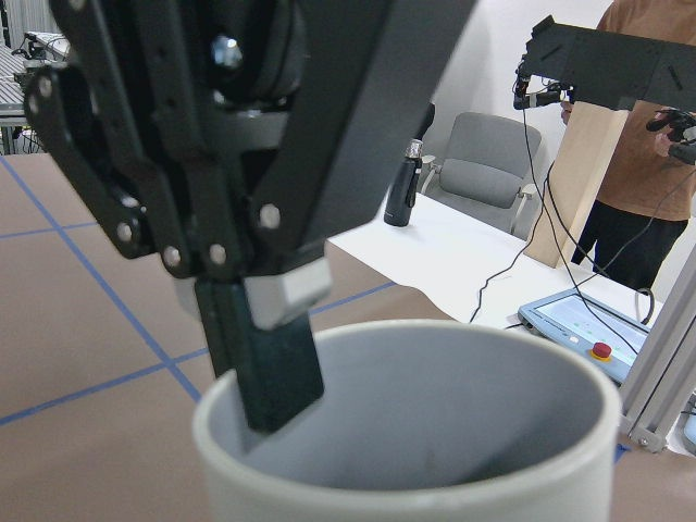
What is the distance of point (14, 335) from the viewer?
587mm

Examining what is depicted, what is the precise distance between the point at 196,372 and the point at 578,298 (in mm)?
829

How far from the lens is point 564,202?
1227 millimetres

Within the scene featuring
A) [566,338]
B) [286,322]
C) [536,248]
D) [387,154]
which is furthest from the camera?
[536,248]

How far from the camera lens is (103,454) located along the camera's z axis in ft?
1.520

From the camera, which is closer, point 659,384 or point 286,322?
point 286,322

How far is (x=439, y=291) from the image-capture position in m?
1.065

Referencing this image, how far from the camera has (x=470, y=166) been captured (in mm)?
2586

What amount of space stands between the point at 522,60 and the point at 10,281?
1164 mm

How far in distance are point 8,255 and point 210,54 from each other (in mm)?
779

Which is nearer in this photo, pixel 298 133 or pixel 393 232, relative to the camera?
pixel 298 133

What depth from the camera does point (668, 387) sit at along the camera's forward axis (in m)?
0.547

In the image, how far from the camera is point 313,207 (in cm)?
11.7

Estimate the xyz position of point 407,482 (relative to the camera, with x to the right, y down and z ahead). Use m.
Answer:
(0.019, 0.072, 0.161)

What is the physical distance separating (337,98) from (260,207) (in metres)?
0.035

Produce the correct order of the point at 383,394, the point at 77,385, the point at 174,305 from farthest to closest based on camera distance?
the point at 174,305, the point at 77,385, the point at 383,394

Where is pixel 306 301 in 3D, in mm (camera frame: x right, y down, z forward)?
(-12, 12, 143)

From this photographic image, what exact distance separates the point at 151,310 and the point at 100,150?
55.7 centimetres

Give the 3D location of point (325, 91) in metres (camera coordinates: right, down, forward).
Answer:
(-0.005, -0.035, 0.105)

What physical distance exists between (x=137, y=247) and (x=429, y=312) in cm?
65.3

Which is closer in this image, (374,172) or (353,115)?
(353,115)

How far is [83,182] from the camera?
0.162 m

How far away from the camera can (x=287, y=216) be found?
12.1cm
